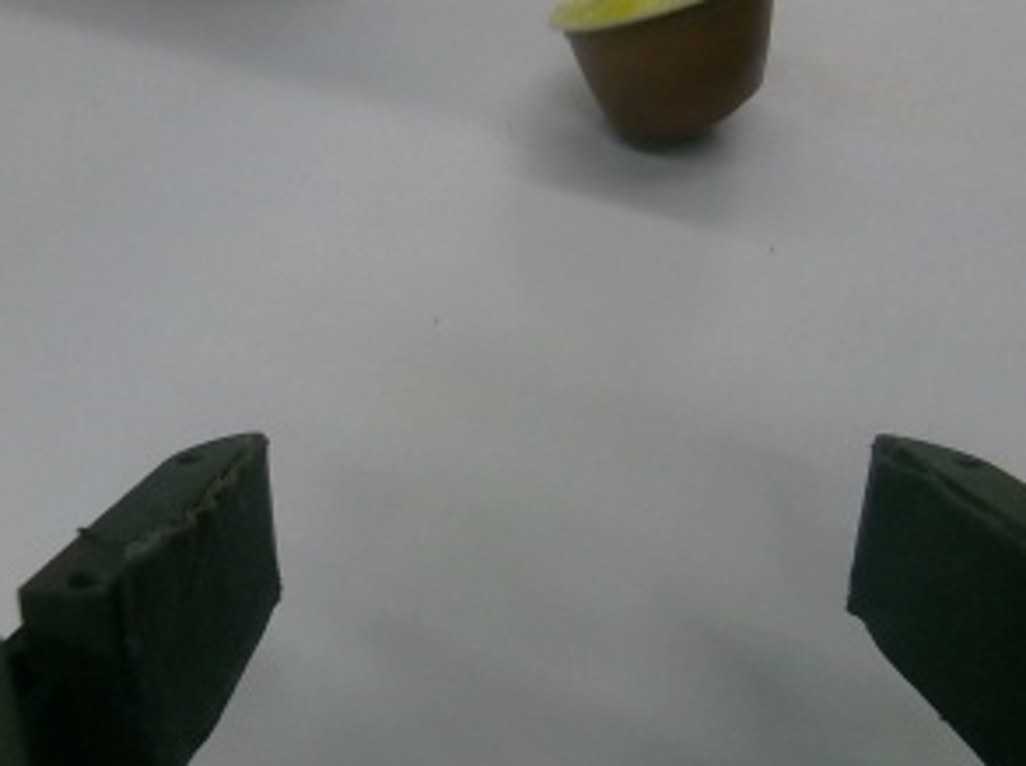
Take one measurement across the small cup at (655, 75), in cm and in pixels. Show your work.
True size ≈ 4.0 cm
Endpoints: (583, 75), (761, 75)
Apparent size = 761 - 583 = 178 px
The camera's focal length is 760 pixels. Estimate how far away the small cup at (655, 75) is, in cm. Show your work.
Depth = focal length × true size / apparent size = 760 × 4.0 / 178 = 17.1 cm
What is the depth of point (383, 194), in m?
0.183
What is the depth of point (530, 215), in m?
0.178
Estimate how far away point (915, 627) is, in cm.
8.3
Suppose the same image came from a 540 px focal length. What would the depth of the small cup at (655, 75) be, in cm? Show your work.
Depth = focal length × true size / apparent size = 540 × 4.0 / 178 = 12.1 cm
